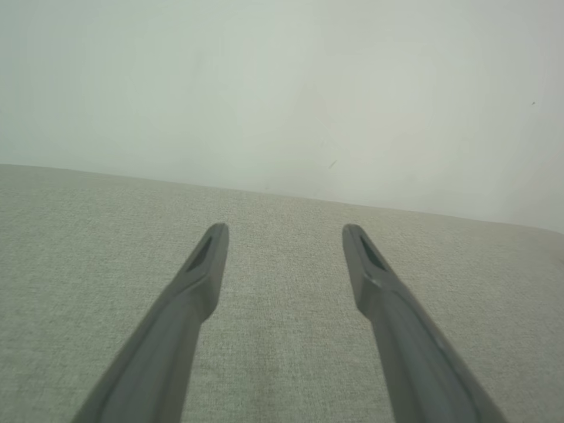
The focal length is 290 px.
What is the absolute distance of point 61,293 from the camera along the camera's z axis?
18.0 centimetres

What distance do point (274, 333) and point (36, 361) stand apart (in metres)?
0.14

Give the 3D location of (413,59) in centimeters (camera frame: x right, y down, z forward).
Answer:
(23.0, -26.6, 50.4)

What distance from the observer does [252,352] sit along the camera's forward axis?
0.567ft

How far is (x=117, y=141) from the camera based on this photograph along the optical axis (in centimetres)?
49.3

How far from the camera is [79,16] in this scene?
401 mm

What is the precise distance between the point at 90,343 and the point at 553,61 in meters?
0.83

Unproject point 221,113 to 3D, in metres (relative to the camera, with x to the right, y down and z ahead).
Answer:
(-0.104, -0.171, 0.499)

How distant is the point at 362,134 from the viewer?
0.56 metres

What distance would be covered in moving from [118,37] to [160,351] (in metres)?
0.52

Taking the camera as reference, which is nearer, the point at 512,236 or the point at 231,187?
the point at 512,236

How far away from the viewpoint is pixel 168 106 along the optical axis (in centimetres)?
48.0

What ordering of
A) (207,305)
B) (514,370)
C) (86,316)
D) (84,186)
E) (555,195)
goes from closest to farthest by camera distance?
(207,305), (86,316), (514,370), (84,186), (555,195)

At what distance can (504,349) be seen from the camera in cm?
22.0

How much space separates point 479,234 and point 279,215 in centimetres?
30.8

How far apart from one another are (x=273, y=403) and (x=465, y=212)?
715mm

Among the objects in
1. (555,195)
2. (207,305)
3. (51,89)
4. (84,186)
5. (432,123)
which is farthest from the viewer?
(555,195)

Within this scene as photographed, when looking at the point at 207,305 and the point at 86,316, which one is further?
the point at 86,316

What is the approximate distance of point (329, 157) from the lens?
57.0 centimetres

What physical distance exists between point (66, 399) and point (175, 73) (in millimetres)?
460

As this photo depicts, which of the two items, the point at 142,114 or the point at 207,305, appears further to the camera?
the point at 142,114

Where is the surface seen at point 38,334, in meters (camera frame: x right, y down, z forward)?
(-0.141, 0.071, 0.153)

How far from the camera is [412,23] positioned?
476 mm
